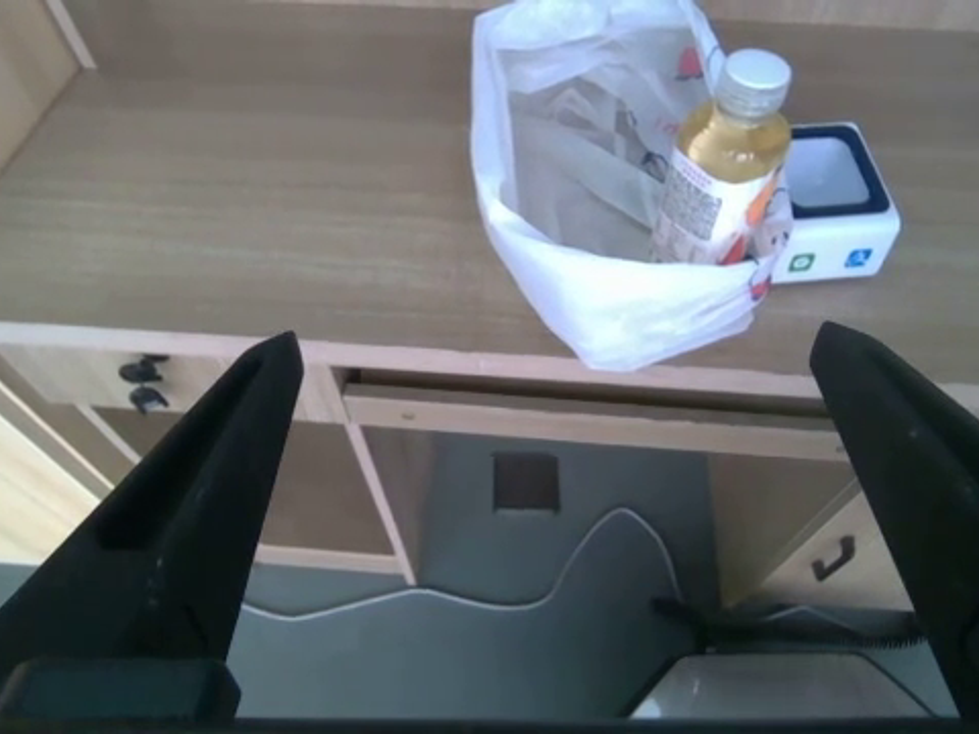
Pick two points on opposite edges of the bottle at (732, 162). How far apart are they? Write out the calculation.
True span ≈ 6.0 cm
Endpoints: (675, 143), (776, 177)
Span in pixels = √((776 − 675)² + (177 − 143)²) = 107 px
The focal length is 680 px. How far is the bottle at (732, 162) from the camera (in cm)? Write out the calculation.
Distance = focal length × true span / span in pixels = 680 × 6.0 / 107 = 38.1 cm
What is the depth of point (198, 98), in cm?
60.6
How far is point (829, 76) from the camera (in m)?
0.64
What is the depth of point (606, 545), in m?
1.04
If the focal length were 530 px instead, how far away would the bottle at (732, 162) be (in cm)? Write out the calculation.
Distance = focal length × true span / span in pixels = 530 × 6.0 / 107 = 29.7 cm
